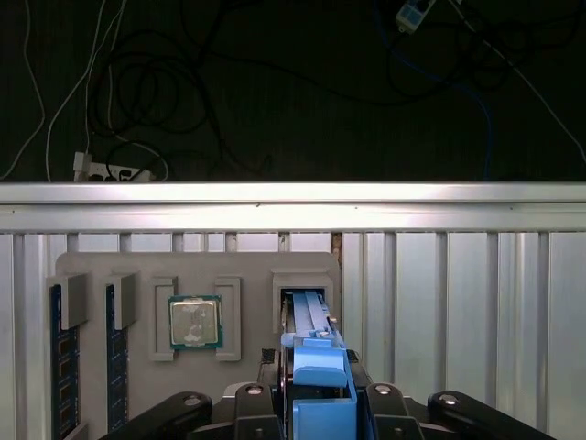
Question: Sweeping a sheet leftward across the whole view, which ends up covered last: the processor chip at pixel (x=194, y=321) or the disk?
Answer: The processor chip

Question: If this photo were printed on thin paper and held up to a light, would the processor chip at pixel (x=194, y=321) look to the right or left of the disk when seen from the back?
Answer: Right

